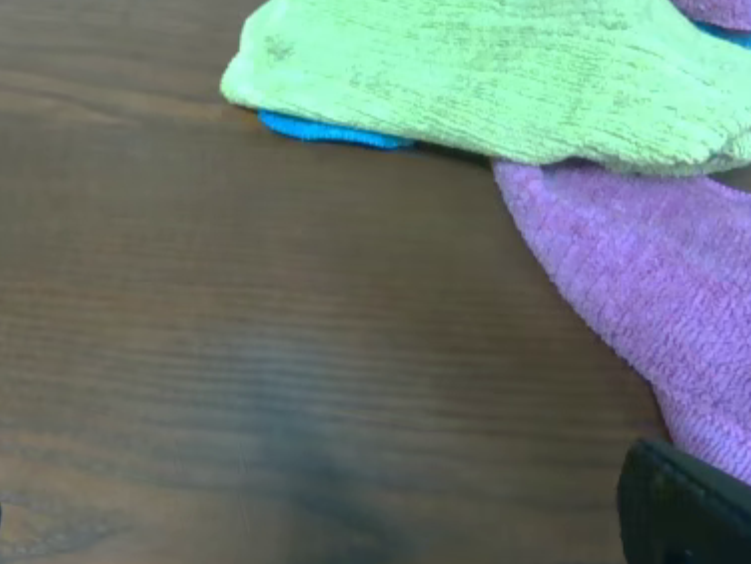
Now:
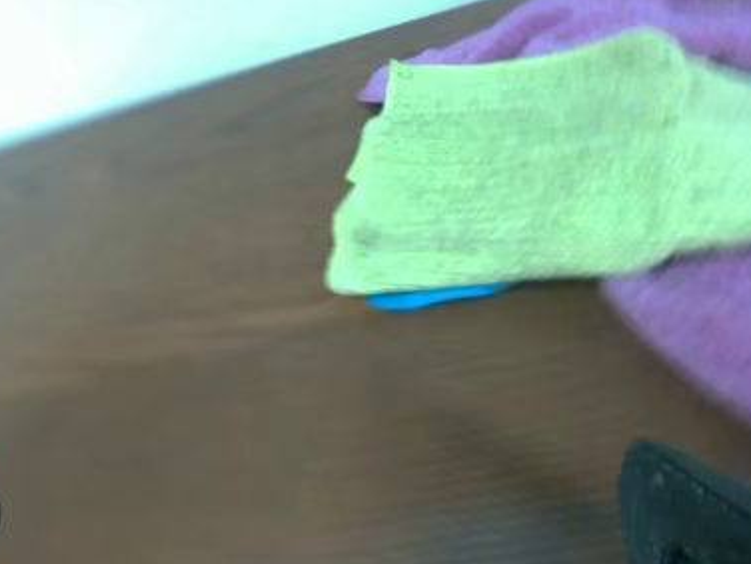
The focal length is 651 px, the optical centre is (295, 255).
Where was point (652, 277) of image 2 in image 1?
[543, 172]
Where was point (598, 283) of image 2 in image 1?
[494, 163]
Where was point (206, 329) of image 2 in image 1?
[71, 93]
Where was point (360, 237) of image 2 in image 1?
[271, 45]
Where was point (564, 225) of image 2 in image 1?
[484, 95]
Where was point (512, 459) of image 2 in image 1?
[362, 303]
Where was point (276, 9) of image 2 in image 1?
out of view
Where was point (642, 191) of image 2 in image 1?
[568, 85]
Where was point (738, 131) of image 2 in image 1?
[672, 57]
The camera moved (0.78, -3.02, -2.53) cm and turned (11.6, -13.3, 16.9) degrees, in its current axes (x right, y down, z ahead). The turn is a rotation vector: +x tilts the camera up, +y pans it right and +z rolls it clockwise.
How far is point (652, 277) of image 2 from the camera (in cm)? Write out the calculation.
Same point in image 1: (543, 172)
Lens distortion: small
With the camera's turn undone = (543, 172) rotated by (-11.6, 13.3, -16.9) degrees = (708, 202)
Shift in y = 202 - 277 = -75 px
Pixels from centre = 202 - 255 = -53 px
Depth = (focal length * move down - pixels from centre * move ahead) / shift = (651 * (-3.02) - (-53) * (-2.53)) / (-75) = (-1966.02 - 134.09) / (-75) = -2100.11 / (-75) = 28.0 cm
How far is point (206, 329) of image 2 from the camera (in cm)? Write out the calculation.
Same point in image 1: (71, 93)
Lens distortion: small
With the camera's turn undone = (71, 93) rotated by (-11.6, 13.3, -16.9) degrees = (216, 277)
Shift in y = 277 - 329 = -52 px
Pixels from centre = 277 - 255 = 22 px
Depth = (focal length * move down - pixels from centre * move ahead) / shift = (651 * (-3.02) - 22 * (-2.53)) / (-52) = (-1966.02 - (-55.66)) / (-52) = -1910.36 / (-52) = 36.7 cm
